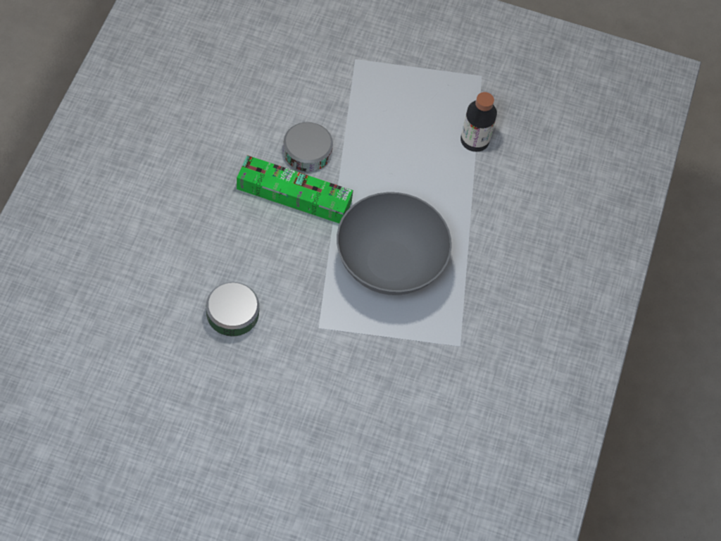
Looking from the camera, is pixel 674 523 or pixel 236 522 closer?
pixel 236 522

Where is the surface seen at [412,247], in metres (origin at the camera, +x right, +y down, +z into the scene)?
(0.088, -0.038, 2.374)

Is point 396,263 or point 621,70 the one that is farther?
point 621,70

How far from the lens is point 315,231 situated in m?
2.383

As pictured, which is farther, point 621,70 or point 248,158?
point 621,70

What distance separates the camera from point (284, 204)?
2.399 metres

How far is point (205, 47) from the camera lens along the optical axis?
2.553 m

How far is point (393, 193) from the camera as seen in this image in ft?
7.704

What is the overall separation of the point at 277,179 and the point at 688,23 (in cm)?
170.5

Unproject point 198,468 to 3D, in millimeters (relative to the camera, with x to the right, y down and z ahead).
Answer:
(-247, 301, 2163)

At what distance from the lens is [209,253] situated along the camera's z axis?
2347 mm

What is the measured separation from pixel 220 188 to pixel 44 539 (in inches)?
26.17

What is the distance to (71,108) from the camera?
2467mm

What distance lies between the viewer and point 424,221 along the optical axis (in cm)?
236.3

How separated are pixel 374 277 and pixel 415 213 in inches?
5.07

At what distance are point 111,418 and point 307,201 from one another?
48.6cm

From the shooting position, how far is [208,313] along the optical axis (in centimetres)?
225.7
